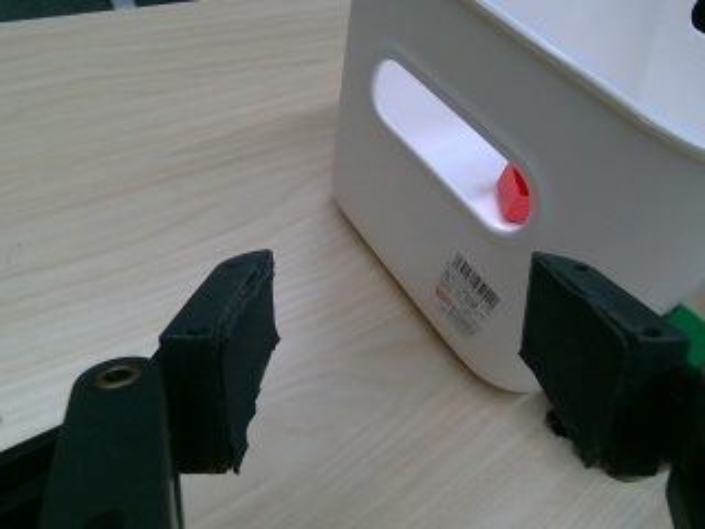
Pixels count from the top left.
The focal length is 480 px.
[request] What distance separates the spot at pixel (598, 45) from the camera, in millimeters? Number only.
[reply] 327
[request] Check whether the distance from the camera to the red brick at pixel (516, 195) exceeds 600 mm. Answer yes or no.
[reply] no
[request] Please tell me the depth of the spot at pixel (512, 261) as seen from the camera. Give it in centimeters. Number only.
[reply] 16.3
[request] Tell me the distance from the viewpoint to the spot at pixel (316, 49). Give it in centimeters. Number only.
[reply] 38.2
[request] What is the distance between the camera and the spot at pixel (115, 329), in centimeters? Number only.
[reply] 21.6
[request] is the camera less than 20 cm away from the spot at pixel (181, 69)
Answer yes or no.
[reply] no
